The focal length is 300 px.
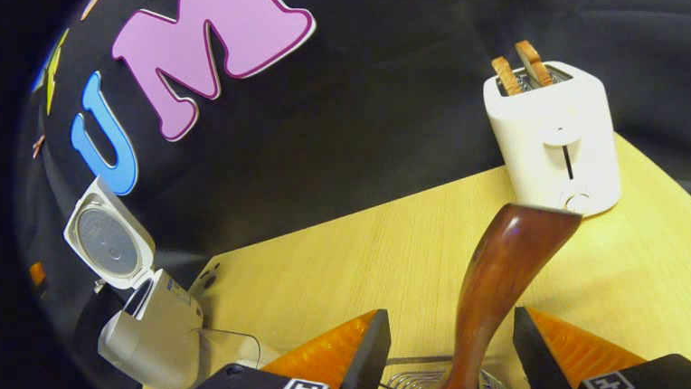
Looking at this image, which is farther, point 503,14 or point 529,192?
point 503,14

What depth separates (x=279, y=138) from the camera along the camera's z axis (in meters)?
0.454

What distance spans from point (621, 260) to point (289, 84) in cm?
46.4

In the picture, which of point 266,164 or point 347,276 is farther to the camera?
point 266,164

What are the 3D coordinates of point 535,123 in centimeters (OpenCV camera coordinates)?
(15.3, -6.9, 19.5)

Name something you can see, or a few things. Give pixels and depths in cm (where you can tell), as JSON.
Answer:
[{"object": "white toaster", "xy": [559, 136], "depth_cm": 18.5}, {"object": "rice cooker", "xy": [152, 334]}, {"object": "table", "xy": [673, 283], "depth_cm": 11.0}, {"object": "dark brown wooden spoon", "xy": [491, 302]}]

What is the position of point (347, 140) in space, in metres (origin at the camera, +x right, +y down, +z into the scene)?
(0.001, -0.093, 0.442)

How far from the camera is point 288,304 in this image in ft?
1.423

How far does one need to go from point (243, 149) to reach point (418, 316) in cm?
39.3

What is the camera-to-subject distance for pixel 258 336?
1.336 feet

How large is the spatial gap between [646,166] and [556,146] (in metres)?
0.192

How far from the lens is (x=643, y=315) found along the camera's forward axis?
0.116 metres

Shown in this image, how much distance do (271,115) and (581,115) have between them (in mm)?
400

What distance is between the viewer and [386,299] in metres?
0.325

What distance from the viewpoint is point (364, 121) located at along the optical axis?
0.414 meters

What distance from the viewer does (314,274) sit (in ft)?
1.522

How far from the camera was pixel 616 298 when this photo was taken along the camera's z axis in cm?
14.6

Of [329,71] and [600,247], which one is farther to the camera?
[329,71]
